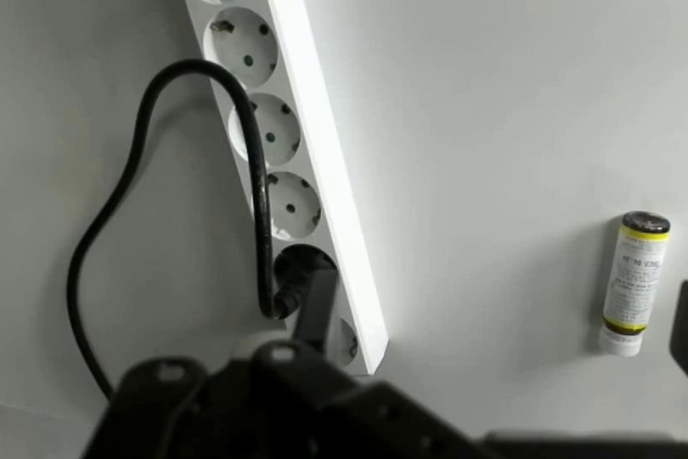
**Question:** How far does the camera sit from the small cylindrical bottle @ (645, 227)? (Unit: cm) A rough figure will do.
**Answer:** About 31 cm.

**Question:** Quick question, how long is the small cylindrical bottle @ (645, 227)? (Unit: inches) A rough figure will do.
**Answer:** About 3 in.

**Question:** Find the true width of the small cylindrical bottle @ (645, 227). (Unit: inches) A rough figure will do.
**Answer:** About 1 in.

